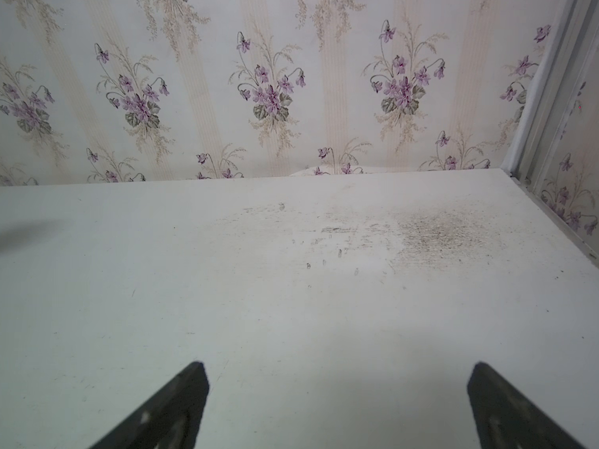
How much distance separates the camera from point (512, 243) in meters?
0.277

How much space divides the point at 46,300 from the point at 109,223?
13.9 centimetres

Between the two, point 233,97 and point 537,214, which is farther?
point 233,97

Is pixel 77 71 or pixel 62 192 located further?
pixel 62 192

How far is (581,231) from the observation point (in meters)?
0.324

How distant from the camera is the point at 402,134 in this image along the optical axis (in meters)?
0.467

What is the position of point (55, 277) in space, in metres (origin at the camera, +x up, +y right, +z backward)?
(-0.059, -0.284, -0.353)

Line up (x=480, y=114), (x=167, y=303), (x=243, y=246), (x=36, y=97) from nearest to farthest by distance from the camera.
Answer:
(x=167, y=303)
(x=243, y=246)
(x=480, y=114)
(x=36, y=97)

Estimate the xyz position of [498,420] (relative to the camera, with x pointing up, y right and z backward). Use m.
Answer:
(-0.054, 0.058, -0.071)

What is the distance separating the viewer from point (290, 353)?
22.5 cm

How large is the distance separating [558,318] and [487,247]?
9.3cm

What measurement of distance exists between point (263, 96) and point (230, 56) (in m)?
0.072

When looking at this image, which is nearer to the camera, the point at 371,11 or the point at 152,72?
the point at 371,11

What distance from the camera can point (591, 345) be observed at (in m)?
0.181

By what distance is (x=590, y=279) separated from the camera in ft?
0.735

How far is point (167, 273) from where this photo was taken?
1.079 ft

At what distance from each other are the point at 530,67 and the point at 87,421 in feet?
2.132

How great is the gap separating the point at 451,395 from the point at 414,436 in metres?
0.039

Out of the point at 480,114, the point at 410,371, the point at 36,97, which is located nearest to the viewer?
the point at 410,371

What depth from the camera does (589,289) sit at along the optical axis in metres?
0.216

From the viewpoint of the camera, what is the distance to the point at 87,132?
1.810 feet

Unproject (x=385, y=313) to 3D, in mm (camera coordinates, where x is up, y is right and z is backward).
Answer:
(-77, 81, -237)

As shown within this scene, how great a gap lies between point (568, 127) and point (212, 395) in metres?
0.549
